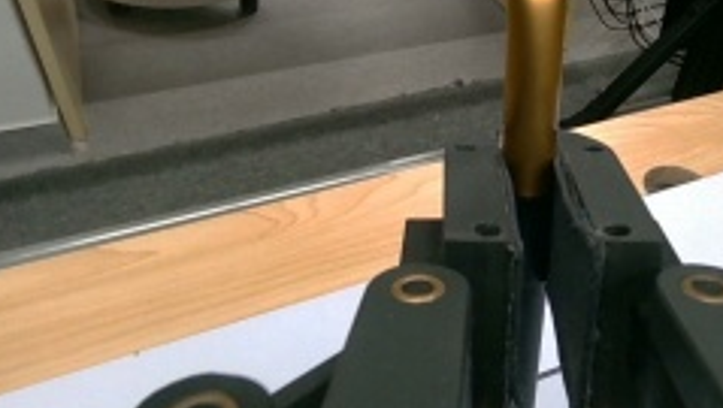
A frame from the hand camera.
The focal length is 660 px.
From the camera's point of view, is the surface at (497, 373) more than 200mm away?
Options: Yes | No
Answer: No
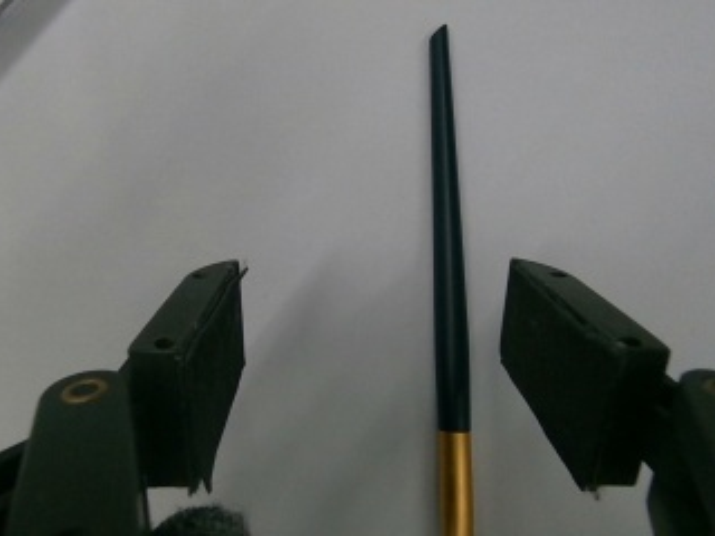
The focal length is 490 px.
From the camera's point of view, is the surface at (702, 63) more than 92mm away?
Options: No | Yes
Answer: Yes
